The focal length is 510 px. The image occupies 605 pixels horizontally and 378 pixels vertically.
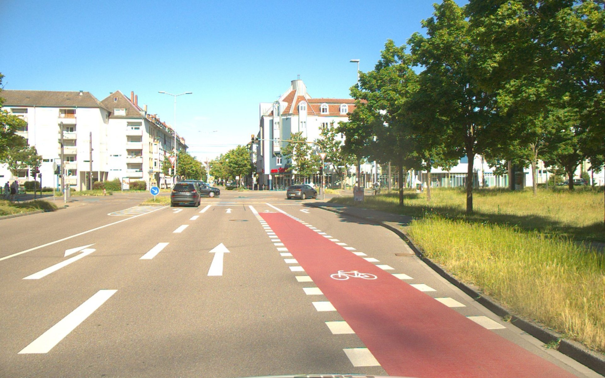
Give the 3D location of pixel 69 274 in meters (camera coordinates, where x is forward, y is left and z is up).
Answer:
(9.07, 4.24, -1.50)

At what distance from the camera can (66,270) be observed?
9.46 meters

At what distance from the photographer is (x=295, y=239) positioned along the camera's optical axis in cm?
1519

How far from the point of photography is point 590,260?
7740 millimetres

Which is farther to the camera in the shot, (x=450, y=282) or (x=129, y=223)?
(x=129, y=223)

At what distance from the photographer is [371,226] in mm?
20169

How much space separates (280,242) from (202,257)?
355cm

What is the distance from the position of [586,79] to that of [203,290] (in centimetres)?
1177

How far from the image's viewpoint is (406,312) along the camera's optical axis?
6372mm

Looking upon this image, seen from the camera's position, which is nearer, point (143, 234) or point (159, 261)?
point (159, 261)

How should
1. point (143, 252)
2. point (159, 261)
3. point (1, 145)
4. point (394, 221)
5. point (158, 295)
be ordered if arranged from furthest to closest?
point (1, 145) > point (394, 221) > point (143, 252) > point (159, 261) > point (158, 295)

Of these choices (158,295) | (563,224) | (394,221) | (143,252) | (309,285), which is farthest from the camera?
(394,221)

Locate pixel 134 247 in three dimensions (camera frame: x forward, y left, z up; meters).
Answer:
(13.05, 4.43, -1.49)

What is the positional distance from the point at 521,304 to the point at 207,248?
8.38 m

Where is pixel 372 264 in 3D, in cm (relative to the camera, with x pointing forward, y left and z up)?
(1029, -133, -151)

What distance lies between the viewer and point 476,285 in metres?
7.67

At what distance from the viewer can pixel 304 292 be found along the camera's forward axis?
7563mm

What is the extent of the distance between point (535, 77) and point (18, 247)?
15662 millimetres

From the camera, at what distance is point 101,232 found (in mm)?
16822

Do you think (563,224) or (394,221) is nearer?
(563,224)

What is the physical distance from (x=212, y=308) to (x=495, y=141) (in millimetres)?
18058

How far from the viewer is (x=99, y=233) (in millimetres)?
16664

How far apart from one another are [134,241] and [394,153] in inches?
797
